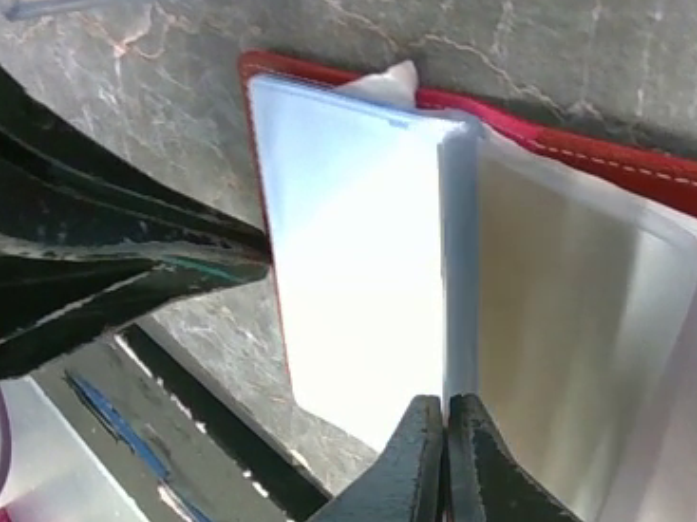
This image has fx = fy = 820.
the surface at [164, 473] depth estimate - 40 centimeters.
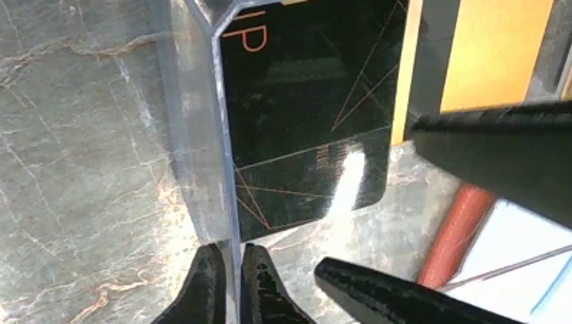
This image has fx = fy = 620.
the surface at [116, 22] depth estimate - 15 centimeters.
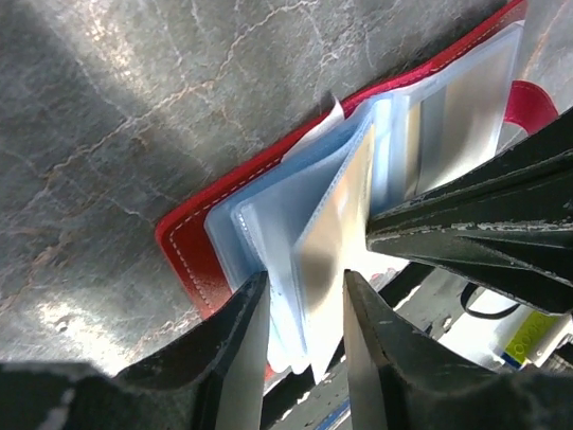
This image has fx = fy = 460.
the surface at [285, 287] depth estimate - 15 centimeters.
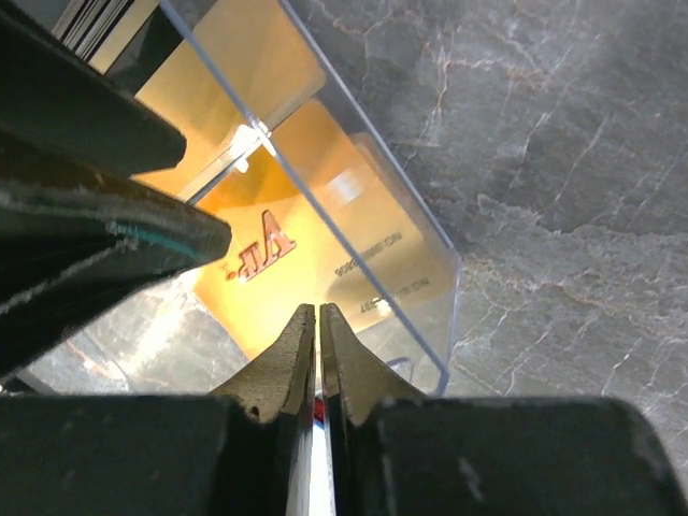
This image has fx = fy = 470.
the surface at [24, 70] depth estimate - 10 centimeters.
